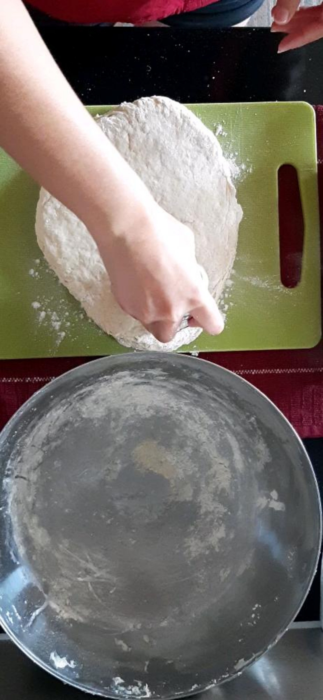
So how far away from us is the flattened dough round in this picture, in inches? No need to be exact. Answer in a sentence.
Its depth is about 32 in.
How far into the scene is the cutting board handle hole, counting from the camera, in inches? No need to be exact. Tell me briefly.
About 34 in from the camera.
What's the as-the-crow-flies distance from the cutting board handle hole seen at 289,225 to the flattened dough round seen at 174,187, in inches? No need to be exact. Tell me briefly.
approx 5 in
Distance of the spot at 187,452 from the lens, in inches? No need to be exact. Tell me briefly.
Around 33 in.
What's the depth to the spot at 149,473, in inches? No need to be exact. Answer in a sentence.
I'd say 33 in.
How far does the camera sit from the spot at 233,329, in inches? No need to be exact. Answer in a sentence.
I'd estimate 33 in.
